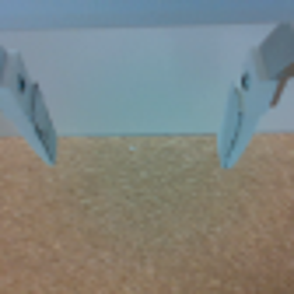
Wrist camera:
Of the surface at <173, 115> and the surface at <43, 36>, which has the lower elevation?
The surface at <173, 115>.
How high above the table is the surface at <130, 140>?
0 millimeters.
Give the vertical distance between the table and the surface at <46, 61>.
108 millimeters.
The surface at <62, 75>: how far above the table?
87 millimeters.
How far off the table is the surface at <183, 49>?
109 millimeters.
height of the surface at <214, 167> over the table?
0 millimeters.
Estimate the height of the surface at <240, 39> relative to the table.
117 millimeters.
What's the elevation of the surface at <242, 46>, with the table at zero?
108 millimeters.
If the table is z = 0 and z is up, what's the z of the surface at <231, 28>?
130 millimeters.
